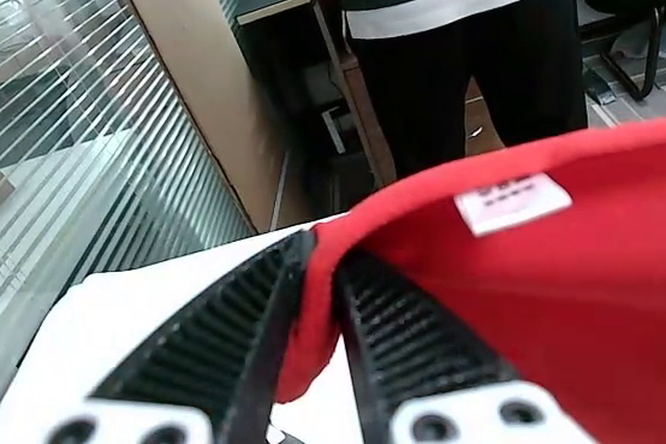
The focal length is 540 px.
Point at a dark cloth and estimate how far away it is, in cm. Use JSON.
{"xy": [521, 47], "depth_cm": 83.1}
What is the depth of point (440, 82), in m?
0.859
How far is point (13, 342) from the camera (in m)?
0.710
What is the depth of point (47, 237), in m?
0.834
